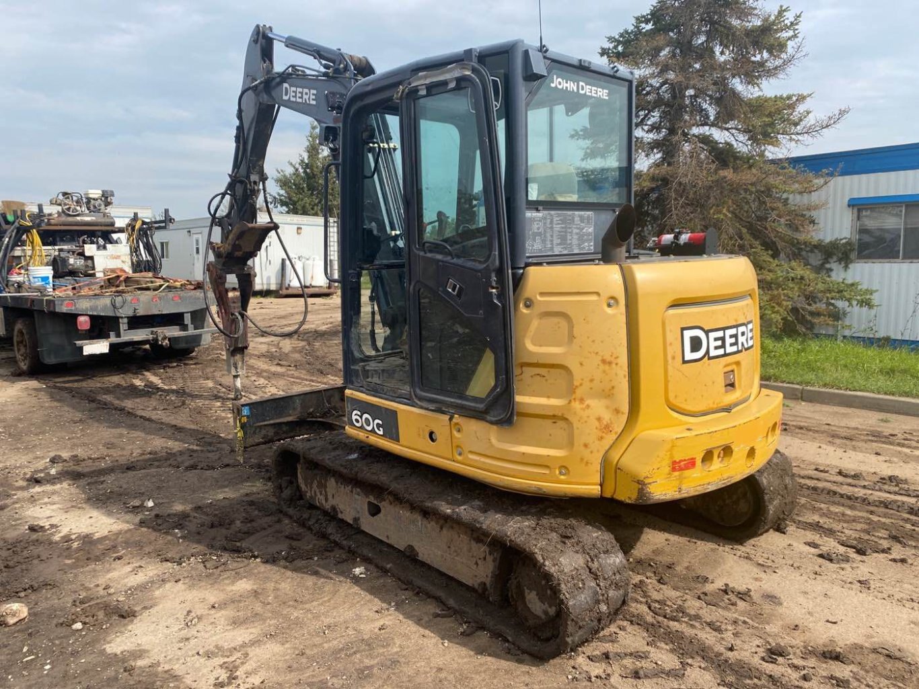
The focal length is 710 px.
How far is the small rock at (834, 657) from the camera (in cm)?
334.6
